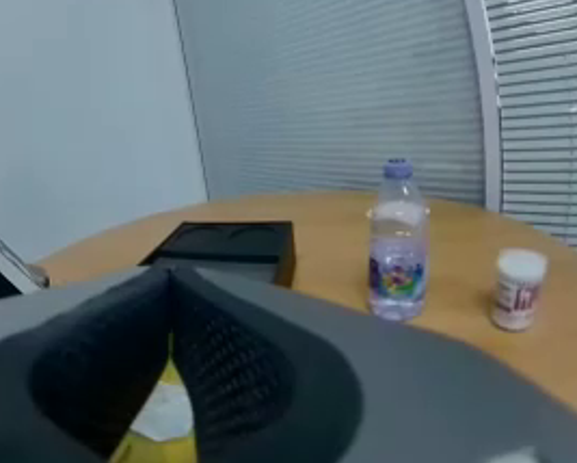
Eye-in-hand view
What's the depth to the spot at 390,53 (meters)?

~0.753 m

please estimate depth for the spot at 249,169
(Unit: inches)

~48.4 in

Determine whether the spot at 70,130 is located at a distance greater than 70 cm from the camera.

yes

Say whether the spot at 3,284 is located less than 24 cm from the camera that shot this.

yes

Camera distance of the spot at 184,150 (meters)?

~1.461 m

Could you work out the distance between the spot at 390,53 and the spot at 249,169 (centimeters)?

~66.1 cm

